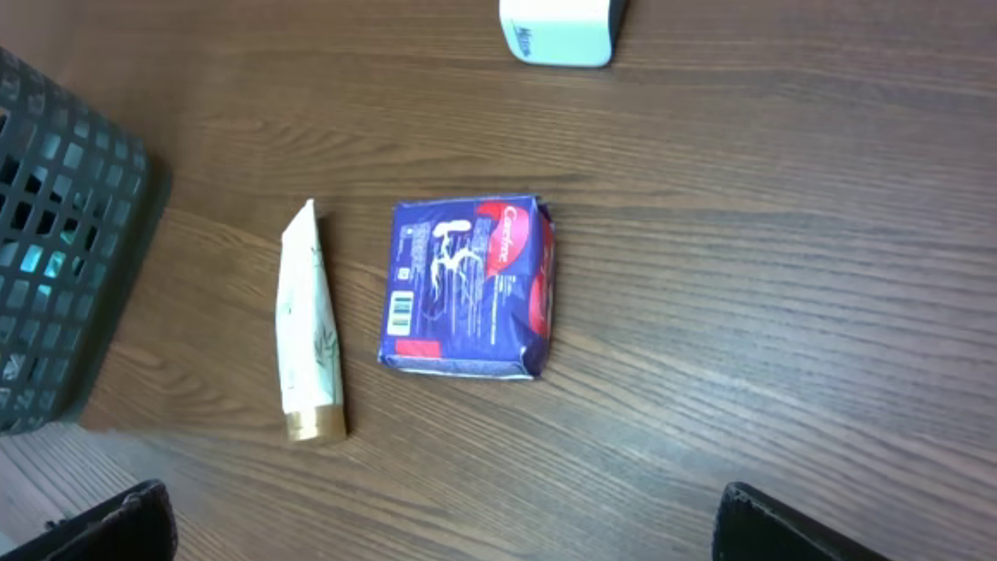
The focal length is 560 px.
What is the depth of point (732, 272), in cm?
38.1
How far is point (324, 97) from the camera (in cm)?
58.6
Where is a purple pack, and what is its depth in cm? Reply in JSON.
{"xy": [470, 258], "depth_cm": 39.7}
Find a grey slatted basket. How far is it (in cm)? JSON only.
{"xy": [30, 188], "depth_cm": 52.2}
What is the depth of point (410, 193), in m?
0.51
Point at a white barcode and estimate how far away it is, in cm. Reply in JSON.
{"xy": [402, 300], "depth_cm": 42.3}
